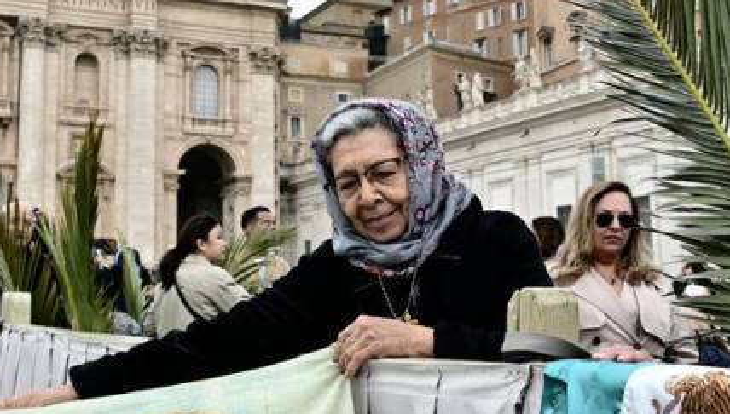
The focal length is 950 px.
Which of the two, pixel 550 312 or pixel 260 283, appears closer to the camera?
pixel 550 312

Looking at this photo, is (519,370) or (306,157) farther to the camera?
(306,157)

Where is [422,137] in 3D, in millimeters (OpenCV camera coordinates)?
(163, -197, 2650)

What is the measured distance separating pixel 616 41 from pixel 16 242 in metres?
4.89

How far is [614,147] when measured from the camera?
2928 centimetres

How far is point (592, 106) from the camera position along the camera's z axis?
2997cm

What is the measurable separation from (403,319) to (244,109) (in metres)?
46.9

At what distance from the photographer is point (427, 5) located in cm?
5916

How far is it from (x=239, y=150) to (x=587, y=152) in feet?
74.0

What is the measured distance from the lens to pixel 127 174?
45694 mm

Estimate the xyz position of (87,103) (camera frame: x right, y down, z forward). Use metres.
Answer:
(-13.03, -4.98, 46.01)

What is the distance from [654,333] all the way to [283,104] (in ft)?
170

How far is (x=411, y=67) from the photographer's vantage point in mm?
49695

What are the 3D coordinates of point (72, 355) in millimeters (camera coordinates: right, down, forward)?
(-1113, 563, 3793)

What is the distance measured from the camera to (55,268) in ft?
22.3

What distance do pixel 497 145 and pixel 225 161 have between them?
1791 centimetres

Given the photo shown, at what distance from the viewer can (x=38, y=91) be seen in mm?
44584

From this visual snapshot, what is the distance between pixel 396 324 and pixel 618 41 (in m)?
1.75

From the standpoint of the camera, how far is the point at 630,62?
11.2ft

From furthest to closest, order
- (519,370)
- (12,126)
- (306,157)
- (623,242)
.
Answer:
(306,157) > (12,126) > (623,242) > (519,370)

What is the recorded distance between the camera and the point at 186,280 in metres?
5.95

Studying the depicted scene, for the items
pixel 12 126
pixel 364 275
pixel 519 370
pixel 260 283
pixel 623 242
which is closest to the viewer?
pixel 519 370

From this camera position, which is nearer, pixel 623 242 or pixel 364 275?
pixel 364 275
